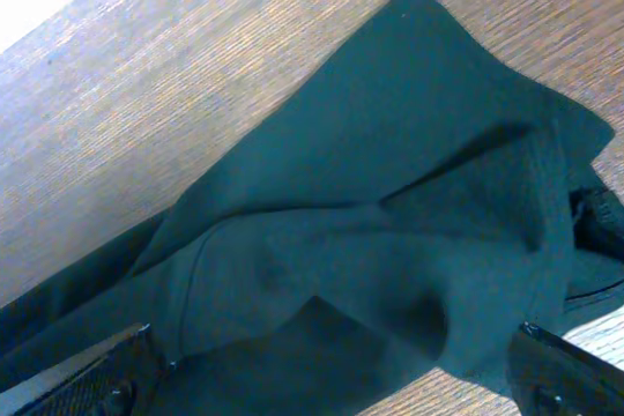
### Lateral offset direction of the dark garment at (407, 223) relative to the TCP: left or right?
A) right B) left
A

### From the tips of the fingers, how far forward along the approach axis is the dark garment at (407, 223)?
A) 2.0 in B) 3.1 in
B

